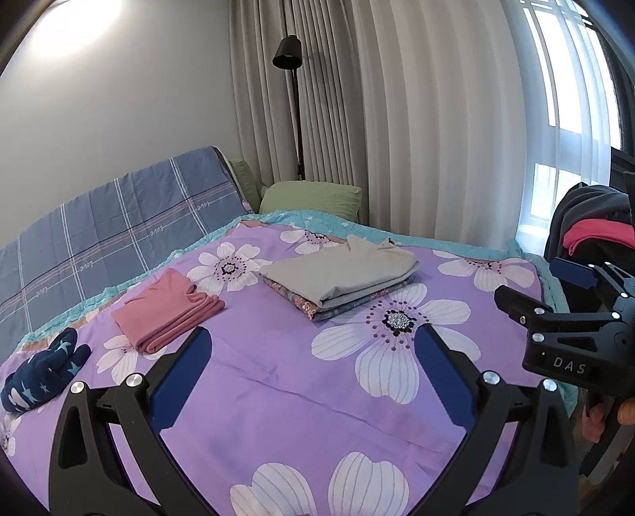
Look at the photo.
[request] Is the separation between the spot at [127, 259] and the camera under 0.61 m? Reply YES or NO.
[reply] NO
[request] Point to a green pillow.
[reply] [313, 196]
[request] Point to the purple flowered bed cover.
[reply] [277, 397]
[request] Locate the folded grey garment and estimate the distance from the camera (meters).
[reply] [341, 273], 0.414 m
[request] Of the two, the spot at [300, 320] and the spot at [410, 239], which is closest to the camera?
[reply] the spot at [300, 320]
